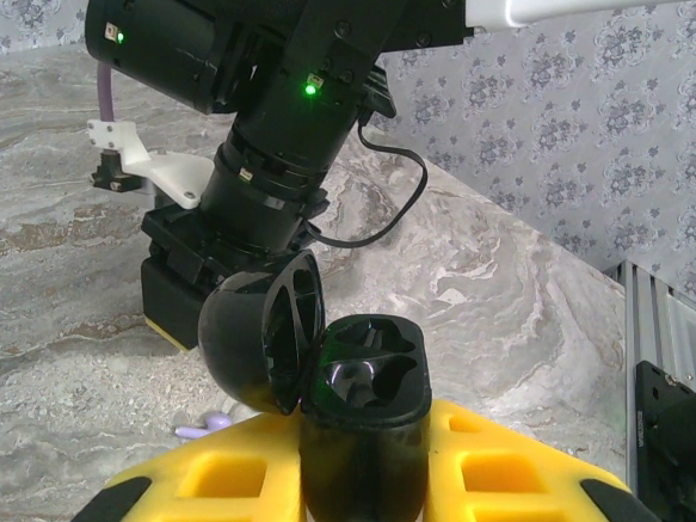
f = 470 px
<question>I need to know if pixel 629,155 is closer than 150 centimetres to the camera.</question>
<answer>yes</answer>
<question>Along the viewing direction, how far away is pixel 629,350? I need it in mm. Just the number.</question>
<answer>525</answer>
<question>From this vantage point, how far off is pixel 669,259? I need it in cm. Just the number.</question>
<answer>65.3</answer>
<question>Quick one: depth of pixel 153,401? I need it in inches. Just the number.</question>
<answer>11.7</answer>
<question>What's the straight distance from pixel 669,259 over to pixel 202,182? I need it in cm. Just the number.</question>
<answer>66.1</answer>
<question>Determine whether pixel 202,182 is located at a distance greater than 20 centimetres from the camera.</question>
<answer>yes</answer>
